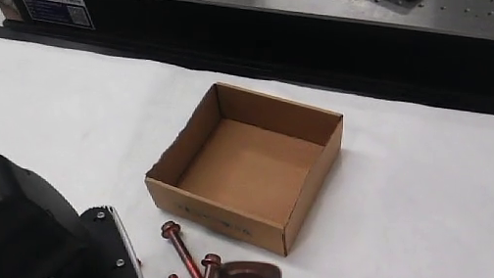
### Check whether the width of the box is under 0.069 metres.
No

### In three-dimensional space, how far apart are the bolts at column 183, row 254 and the box at column 221, row 218, in meters?
Best guess: 0.049 metres.

